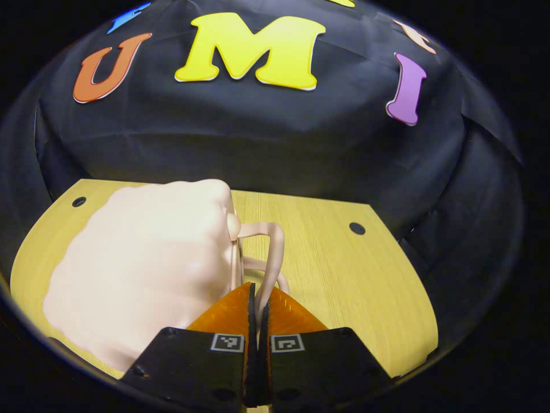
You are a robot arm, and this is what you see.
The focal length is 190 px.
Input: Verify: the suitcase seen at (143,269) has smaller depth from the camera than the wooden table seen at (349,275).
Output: Yes
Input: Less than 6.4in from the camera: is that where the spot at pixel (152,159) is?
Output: No
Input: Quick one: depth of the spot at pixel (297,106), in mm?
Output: Approximately 357mm
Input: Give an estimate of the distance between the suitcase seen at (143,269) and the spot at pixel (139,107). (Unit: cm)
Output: Approximately 46.2cm
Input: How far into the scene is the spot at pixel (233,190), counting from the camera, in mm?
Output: Approximately 505mm
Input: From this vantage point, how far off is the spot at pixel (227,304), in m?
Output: Approximately 0.101m
